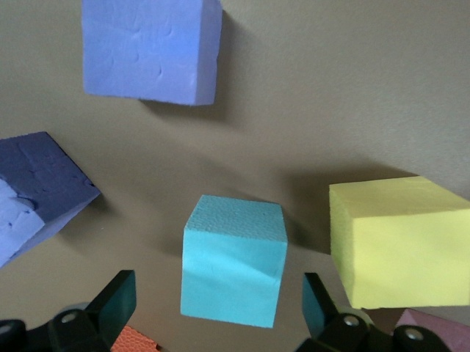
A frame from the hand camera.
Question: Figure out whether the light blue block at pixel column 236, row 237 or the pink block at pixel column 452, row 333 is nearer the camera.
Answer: the light blue block

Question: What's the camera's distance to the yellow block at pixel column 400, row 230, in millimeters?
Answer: approx. 152 millimetres

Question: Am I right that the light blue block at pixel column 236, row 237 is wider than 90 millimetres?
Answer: no

